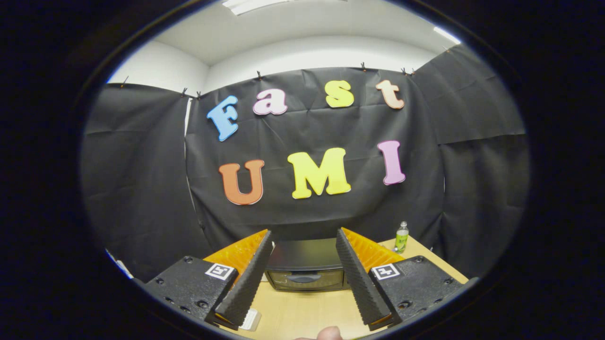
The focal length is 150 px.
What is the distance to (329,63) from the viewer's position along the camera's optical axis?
940 mm

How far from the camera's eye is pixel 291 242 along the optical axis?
590mm

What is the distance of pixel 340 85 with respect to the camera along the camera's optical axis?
91.5 cm

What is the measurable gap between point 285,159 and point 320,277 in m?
0.739

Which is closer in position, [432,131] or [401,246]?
[401,246]

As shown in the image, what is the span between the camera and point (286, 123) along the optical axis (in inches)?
35.74

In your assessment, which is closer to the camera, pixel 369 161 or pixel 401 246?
pixel 401 246

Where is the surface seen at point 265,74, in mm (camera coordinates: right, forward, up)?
(-334, 949, 921)

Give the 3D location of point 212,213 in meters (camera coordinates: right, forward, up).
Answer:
(-0.614, 0.817, -0.301)

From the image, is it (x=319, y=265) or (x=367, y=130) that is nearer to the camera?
(x=319, y=265)

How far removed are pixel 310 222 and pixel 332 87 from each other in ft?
3.480

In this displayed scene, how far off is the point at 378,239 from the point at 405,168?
1.886 feet

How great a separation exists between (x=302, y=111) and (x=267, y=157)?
0.410 metres

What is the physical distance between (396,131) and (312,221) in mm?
880

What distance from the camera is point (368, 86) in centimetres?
91.5

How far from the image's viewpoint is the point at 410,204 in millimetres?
849

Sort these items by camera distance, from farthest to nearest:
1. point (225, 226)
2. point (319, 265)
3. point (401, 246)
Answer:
point (225, 226), point (401, 246), point (319, 265)

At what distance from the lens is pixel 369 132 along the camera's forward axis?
902 mm

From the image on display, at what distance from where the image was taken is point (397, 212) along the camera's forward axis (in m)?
0.853

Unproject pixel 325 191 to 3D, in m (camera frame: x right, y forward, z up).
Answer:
(0.110, 0.891, -0.127)

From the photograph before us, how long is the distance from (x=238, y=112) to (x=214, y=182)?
0.576 metres

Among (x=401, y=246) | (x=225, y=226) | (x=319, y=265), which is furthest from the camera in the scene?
(x=225, y=226)

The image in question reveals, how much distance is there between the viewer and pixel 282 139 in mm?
910
